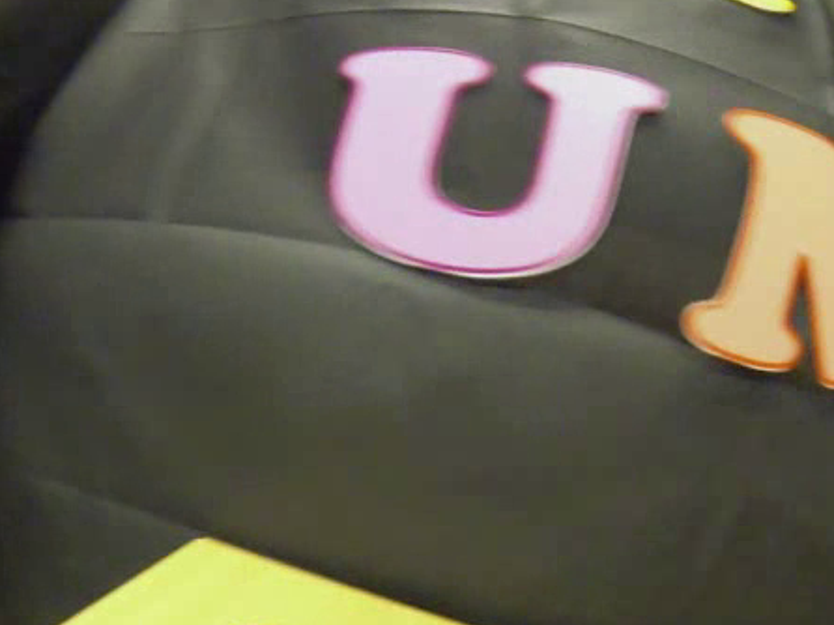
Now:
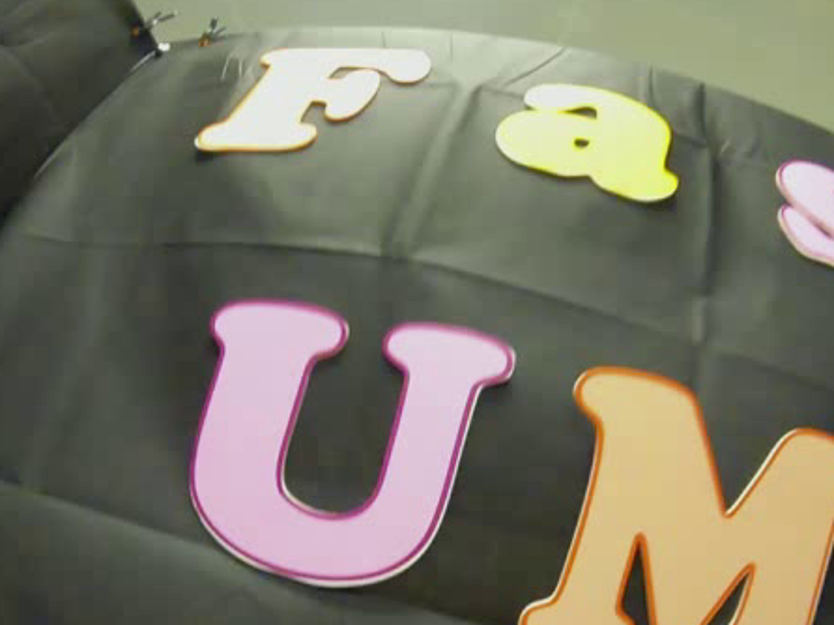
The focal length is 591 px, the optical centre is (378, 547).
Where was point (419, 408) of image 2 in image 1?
[572, 126]
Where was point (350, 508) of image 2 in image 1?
[506, 206]
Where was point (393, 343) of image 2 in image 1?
[538, 76]
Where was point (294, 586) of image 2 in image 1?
[448, 281]
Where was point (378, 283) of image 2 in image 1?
[515, 35]
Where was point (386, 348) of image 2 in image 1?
[530, 80]
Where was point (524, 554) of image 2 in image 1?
[686, 263]
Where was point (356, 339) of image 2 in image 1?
[498, 74]
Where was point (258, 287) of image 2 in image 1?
[389, 39]
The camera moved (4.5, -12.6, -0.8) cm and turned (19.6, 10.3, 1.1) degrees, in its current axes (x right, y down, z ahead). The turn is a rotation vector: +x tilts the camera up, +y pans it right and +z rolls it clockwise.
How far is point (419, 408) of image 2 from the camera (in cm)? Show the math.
In image 1: (572, 126)
Lens distortion: too large to triangulate
Estimated depth: about 52.9 cm
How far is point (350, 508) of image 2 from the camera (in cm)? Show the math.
In image 1: (506, 206)
Lens distortion: too large to triangulate
Estimated depth: about 53.3 cm
